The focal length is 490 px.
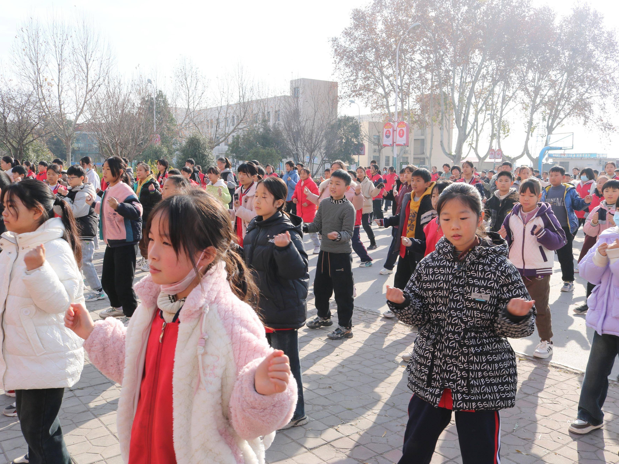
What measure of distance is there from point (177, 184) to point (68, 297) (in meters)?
3.87

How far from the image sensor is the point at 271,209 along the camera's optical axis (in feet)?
12.9

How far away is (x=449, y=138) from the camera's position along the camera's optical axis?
150 ft

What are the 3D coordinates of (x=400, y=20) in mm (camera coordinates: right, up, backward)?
(5423, 12618, -29142)

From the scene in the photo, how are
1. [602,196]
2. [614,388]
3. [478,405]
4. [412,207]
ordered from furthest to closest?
1. [602,196]
2. [412,207]
3. [614,388]
4. [478,405]

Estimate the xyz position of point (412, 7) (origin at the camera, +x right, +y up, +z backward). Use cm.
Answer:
(600, 1309, -2849)

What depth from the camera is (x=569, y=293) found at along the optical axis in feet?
27.2

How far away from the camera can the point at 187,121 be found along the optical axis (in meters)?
39.7

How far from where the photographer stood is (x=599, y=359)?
3640mm

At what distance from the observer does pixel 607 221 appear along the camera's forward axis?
7.52m

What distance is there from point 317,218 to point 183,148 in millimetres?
27740

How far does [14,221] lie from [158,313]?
66.1 inches

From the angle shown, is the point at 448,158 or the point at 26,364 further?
the point at 448,158

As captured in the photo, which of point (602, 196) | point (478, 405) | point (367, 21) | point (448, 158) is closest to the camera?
point (478, 405)

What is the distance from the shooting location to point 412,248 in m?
5.16

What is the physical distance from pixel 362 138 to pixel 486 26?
1923 cm

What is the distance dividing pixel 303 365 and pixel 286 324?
1502 mm

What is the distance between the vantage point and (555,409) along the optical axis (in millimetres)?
4159

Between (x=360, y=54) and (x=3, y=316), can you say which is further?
(x=360, y=54)

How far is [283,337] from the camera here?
3781 mm

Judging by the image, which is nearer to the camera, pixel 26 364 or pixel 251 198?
pixel 26 364

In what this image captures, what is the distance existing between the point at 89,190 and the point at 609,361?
659 centimetres

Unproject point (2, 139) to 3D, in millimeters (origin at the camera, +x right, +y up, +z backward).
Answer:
(-15527, 4668, -24655)
